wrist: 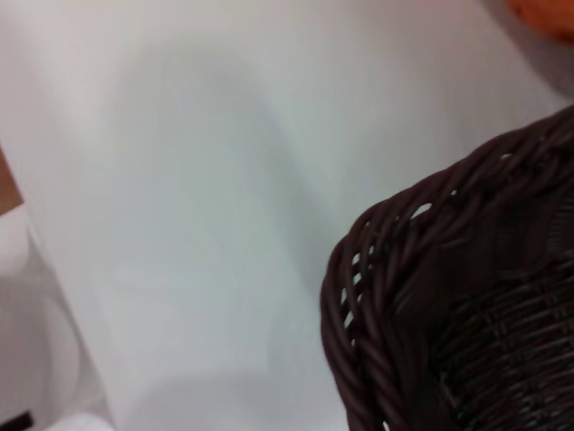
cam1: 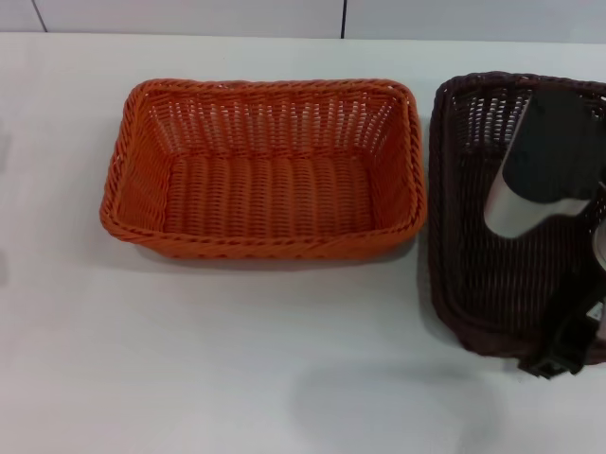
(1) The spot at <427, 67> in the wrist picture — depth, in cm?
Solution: 24.2cm
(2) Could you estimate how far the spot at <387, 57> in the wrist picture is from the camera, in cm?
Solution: 24.5cm
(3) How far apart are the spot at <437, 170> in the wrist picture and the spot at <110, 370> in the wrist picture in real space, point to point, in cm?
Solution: 16.9cm
